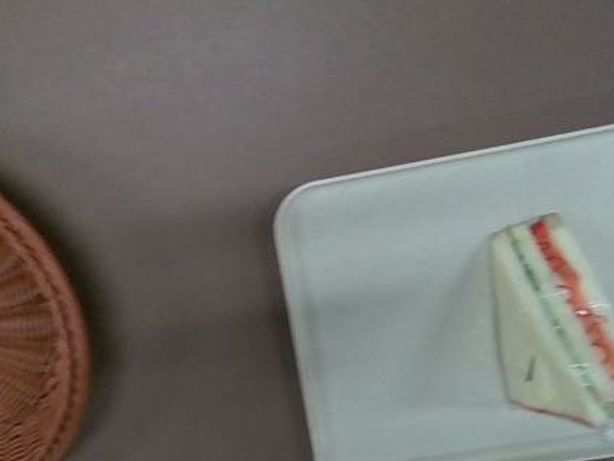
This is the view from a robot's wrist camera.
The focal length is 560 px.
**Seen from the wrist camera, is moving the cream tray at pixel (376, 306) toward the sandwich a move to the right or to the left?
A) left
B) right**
B

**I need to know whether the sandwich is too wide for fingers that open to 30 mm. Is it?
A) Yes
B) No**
A

